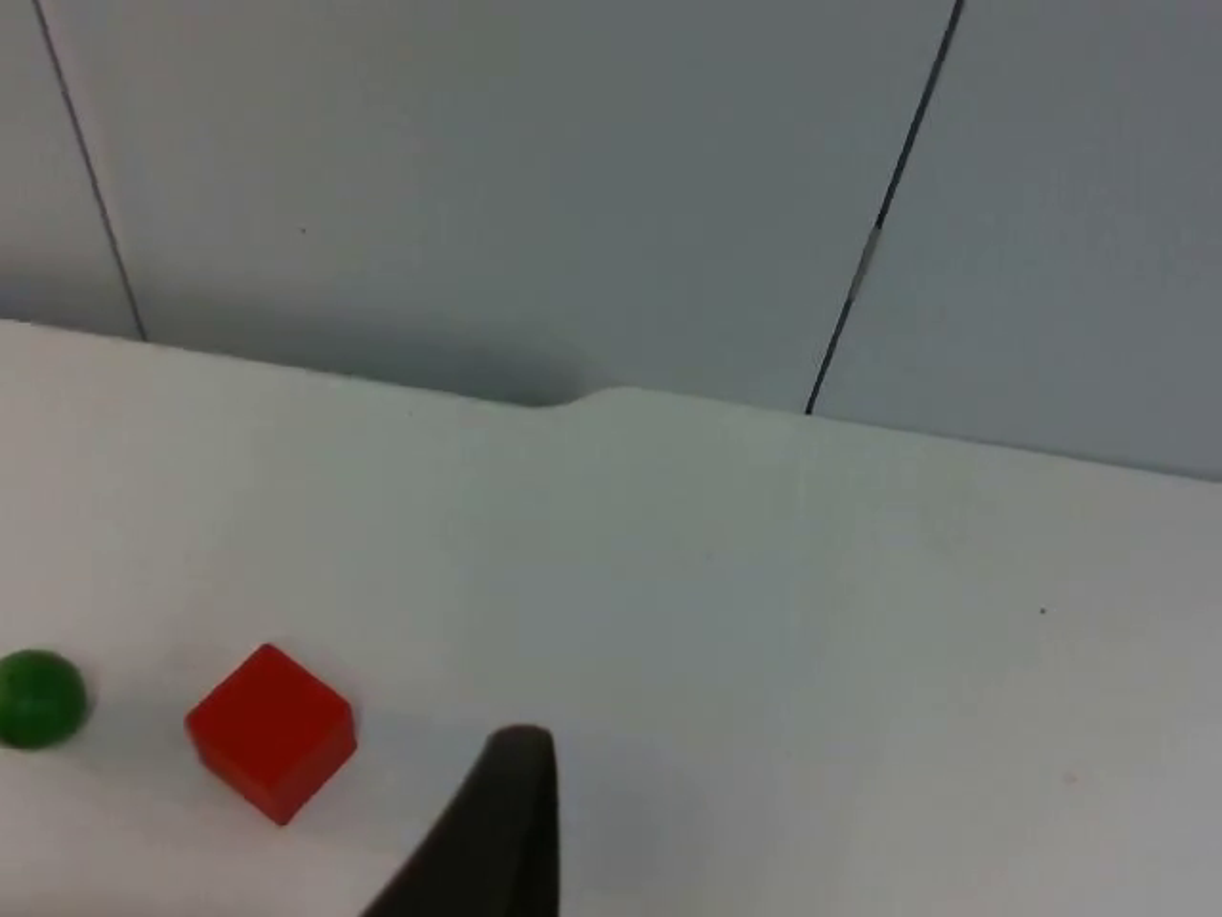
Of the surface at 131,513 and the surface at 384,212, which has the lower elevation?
surface at 131,513
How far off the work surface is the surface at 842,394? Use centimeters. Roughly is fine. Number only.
2
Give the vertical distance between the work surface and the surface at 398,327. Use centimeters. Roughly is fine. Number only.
2
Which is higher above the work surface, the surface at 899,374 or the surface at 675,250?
surface at 675,250
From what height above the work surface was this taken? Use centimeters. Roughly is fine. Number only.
50
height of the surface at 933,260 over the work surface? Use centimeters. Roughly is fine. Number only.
13
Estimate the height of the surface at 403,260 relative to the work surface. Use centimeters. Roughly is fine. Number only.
7
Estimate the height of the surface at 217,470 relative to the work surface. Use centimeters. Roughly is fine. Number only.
0
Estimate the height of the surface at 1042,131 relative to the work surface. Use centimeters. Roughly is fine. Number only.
21
